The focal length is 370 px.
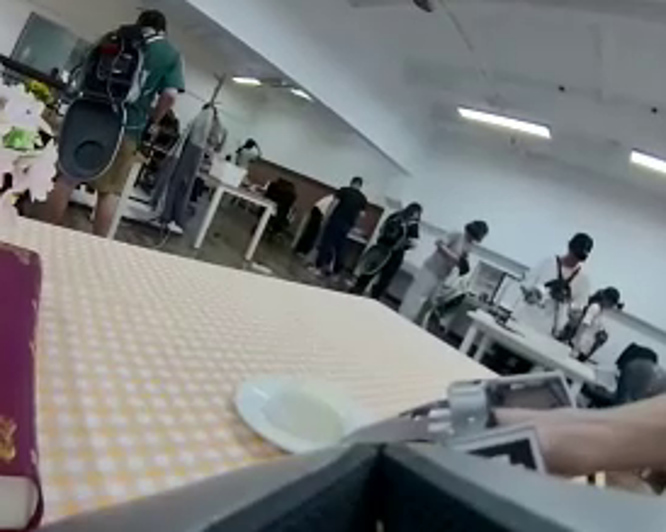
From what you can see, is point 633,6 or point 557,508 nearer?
point 557,508

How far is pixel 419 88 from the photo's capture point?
4.634 meters

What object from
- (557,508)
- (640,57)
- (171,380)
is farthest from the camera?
(640,57)

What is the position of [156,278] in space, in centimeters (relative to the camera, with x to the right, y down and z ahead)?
(-26.8, 1.9, 53.3)

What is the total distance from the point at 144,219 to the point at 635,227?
17.323 feet

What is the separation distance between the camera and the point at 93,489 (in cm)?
17.9

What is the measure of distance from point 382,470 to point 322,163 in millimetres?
5349

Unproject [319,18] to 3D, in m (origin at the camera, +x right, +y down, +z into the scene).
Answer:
(-0.184, -2.669, 3.498)

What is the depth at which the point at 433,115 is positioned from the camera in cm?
494.2

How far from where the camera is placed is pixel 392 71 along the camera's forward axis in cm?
438.8

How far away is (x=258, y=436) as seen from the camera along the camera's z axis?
30.5 centimetres

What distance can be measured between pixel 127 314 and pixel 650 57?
12.319 ft

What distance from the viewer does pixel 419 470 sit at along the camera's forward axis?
0.086 meters

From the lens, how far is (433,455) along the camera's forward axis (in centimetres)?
9.3

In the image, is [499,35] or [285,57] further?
[285,57]

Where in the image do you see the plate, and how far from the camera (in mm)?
[295,414], 369 mm

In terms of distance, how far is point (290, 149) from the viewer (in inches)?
202.95

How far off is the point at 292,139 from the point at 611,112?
13.503 feet
